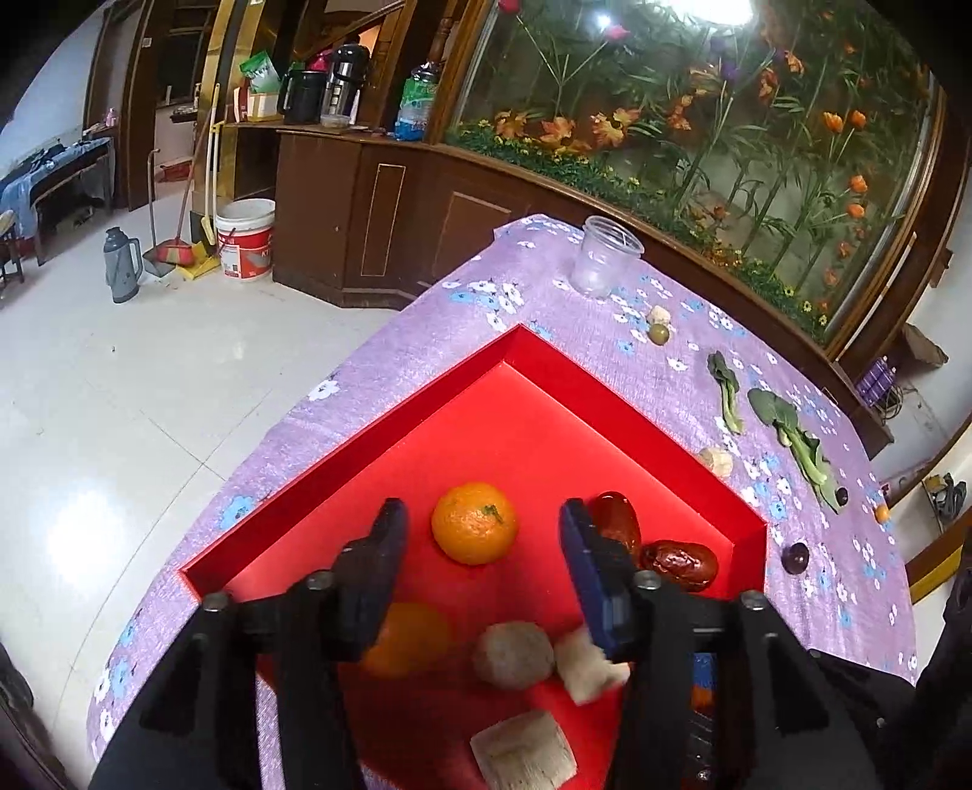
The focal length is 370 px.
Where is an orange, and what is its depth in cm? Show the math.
Pixel: (474, 523)
Opposite edges: (434, 538), (514, 511)
Size in the image = sqrt((514 - 434)^2 + (538 - 511)^2) = 84 px
Actual size ≈ 3.5 cm
Distance = focal length * actual size / size in the image = 370 * 3.5 / 84 = 15.4 cm
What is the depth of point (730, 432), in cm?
32.6
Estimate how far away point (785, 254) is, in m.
0.993
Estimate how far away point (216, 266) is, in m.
1.420
